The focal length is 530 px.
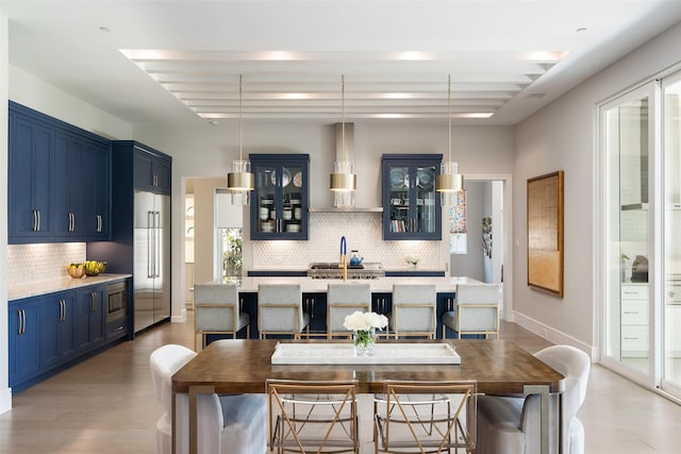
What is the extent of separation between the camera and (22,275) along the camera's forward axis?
5566 millimetres

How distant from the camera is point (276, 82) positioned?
5.90 metres

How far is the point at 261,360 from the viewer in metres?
2.79

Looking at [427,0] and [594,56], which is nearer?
[427,0]

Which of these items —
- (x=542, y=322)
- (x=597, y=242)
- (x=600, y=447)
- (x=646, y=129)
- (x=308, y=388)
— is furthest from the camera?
(x=542, y=322)

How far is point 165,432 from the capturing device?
258 centimetres

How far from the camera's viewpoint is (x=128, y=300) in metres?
6.84

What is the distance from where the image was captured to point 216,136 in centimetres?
843

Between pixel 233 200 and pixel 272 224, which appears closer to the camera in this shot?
pixel 233 200

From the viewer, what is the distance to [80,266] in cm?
623

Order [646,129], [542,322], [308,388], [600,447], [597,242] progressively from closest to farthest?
[308,388] < [600,447] < [646,129] < [597,242] < [542,322]

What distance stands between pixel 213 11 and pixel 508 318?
637cm

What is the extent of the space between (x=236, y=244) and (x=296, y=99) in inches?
164

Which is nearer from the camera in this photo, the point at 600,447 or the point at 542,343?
the point at 600,447

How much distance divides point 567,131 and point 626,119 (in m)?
1.18

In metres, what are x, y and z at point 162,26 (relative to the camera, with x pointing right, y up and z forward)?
(-1.44, 1.62, 4.32)

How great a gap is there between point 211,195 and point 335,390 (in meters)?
7.74

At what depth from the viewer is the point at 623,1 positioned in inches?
150

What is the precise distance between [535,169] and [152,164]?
17.5ft

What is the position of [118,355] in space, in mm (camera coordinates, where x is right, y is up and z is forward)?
(-2497, -1449, 6020)

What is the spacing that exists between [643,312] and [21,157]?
5.84 metres

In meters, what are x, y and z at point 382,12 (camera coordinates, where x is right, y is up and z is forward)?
(0.32, 1.62, 4.04)

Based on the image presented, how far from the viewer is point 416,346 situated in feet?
10.1
